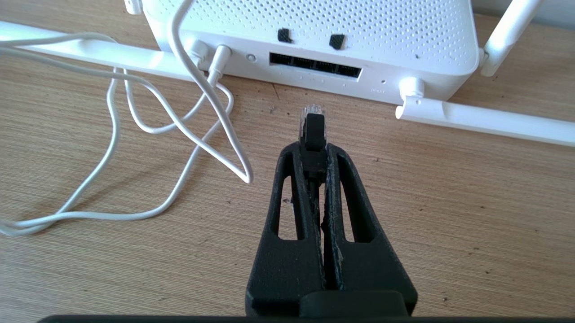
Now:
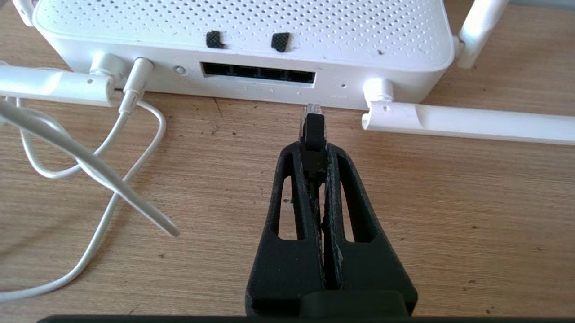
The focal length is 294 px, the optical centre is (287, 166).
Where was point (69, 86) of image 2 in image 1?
[169, 63]
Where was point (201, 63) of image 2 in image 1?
[269, 54]
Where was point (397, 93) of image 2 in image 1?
[428, 91]
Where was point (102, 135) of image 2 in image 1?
[182, 105]
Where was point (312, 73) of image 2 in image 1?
[358, 69]
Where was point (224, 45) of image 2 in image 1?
[292, 41]
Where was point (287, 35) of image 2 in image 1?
[342, 36]
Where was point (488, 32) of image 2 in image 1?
[509, 46]
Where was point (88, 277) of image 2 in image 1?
[173, 211]
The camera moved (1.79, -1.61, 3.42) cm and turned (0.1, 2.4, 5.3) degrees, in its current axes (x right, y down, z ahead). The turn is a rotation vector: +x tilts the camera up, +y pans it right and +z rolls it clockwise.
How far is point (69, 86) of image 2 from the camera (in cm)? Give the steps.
Match in image 1: (169, 63)
Lens distortion: small
With the camera's turn undone = (169, 63) rotated by (-0.1, -2.4, -5.3) degrees = (145, 74)
Shift in x = 145 - 69 = 76 px
Pixels from centre = 145 - 287 = -142 px
Depth = (focal length * move right - pixels from centre * move ahead) / shift = (294 * 1.79 - (-142) * 3.42) / 76 = (526.26 - (-485.64)) / 76 = 1011.9 / 76 = 13.3 cm
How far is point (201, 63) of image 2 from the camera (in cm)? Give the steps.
Match in image 1: (269, 54)
Lens distortion: small
With the camera's turn undone = (269, 54) rotated by (-0.1, -2.4, -5.3) degrees = (246, 57)
Shift in x = 246 - 201 = 45 px
Pixels from centre = 246 - 287 = -41 px
Depth = (focal length * move right - pixels from centre * move ahead) / shift = (294 * 1.79 - (-41) * 3.42) / 45 = (526.26 - (-140.22)) / 45 = 666.48 / 45 = 14.8 cm
